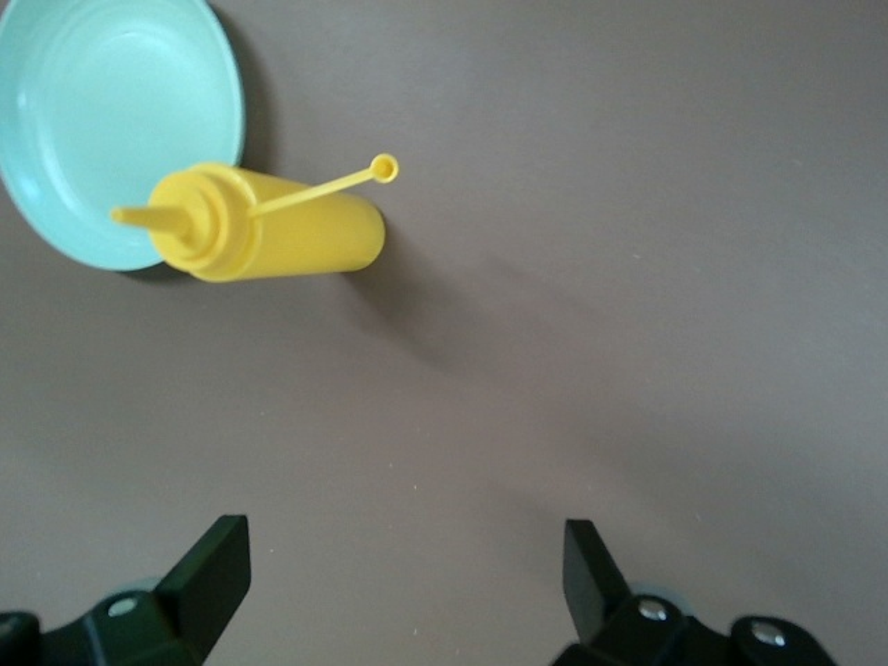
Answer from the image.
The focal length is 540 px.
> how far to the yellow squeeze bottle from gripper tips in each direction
Left 7.2 centimetres, then up 9.7 centimetres, then forward 4.7 centimetres
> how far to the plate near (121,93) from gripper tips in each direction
Left 21.1 centimetres, then up 20.1 centimetres, then forward 22.8 centimetres
